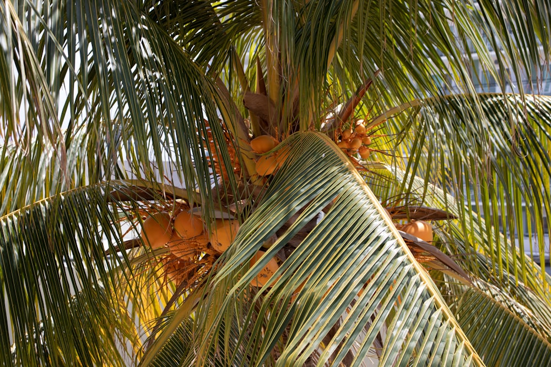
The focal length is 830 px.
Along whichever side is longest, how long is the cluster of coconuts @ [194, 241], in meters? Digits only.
0.79
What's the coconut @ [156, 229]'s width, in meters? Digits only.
0.17
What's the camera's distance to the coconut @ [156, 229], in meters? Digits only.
4.61
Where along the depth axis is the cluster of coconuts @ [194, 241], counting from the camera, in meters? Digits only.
4.61
